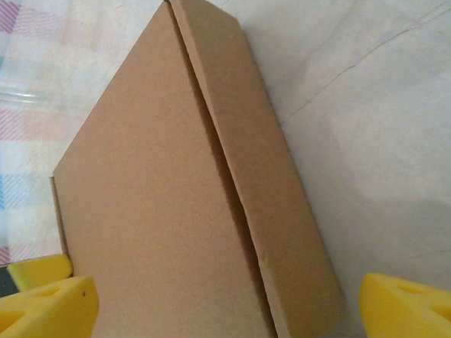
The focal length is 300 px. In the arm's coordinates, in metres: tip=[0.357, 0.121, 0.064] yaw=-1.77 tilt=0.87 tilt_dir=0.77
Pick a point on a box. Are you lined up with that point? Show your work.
Box: at (157, 215)
Going straight down, the gripper lands at: (247, 282)
Offset right in the image ≈ -0.053 m
Offset up in the image ≈ 0.018 m
Image right, in the arm's axes = (cos(yaw), sin(yaw)) = (cos(-1.77), sin(-1.77)) = (-0.198, -0.980)
Image up, in the arm's axes = (-sin(yaw), cos(yaw)) = (0.980, -0.198)
Move = offset right × image right + offset up × image up = -0.053 × (-0.198, -0.980) + 0.018 × (0.980, -0.198) = (0.028, 0.048) m
Target = tip + move = (0.357, 0.121) + (0.028, 0.048) = (0.385, 0.169) m
Distance to move = √(0.028² + 0.048²) = 0.056 m
Lined up (within 0.02 m)? 0.056 ≥ 0.02, so no
